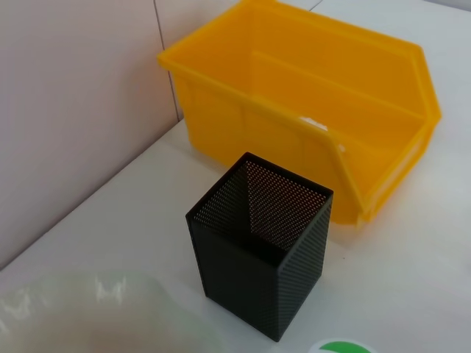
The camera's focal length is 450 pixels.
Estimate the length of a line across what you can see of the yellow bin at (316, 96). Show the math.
Physical size ≈ 24.4 cm
Edge pixels: (188, 36), (421, 157)
Apparent size = √((421 − 188)² + (157 − 36)²) = 263 px
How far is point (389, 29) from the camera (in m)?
0.617
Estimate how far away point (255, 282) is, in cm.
29.3
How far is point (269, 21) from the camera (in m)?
0.458
